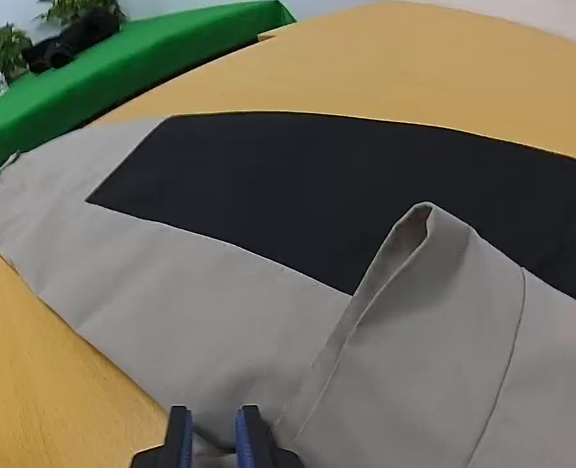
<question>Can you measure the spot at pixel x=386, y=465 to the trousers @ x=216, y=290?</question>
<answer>102 millimetres</answer>
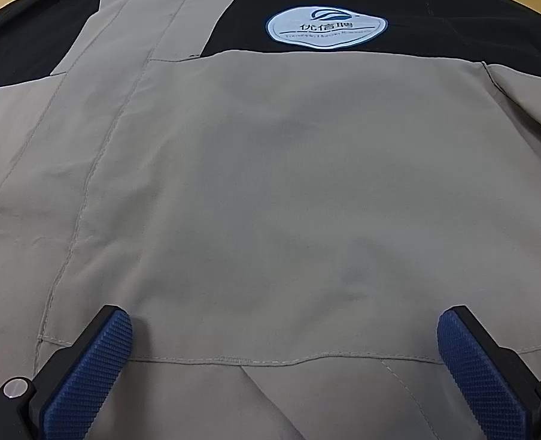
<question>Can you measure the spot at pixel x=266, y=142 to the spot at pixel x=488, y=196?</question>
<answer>100 millimetres</answer>
